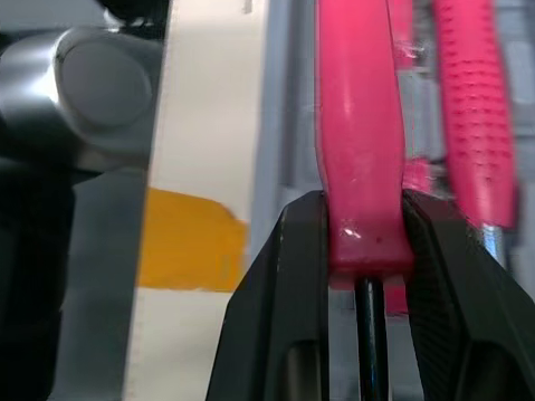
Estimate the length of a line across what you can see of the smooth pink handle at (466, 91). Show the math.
Physical size ≈ 1.9 cm
Opposite edges: (443, 94), (505, 88)
Apparent size = √((505 - 443)² + (94 - 88)²) = 62 px
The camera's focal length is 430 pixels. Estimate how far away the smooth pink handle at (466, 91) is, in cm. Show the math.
Depth = focal length × physical size / apparent size = 430 × 1.9 / 62 = 13.2 cm
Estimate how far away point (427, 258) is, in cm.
7.3
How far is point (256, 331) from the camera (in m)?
0.061
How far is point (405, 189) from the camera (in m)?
0.097
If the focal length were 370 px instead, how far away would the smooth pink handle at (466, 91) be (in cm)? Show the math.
Depth = focal length × physical size / apparent size = 370 × 1.9 / 62 = 11.3 cm
